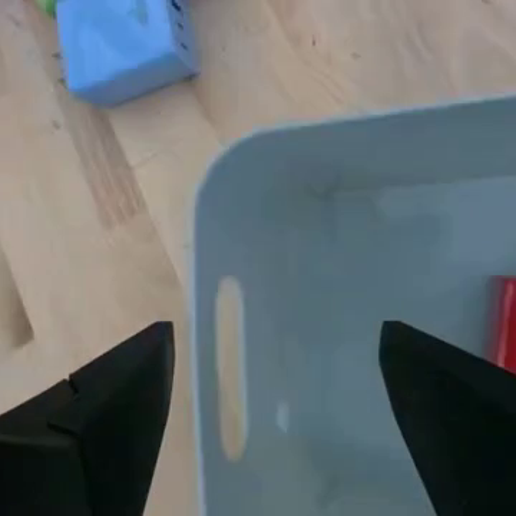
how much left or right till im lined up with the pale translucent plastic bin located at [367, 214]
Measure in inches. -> 1.9in to the right
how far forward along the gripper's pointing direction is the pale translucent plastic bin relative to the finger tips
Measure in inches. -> 3.8in
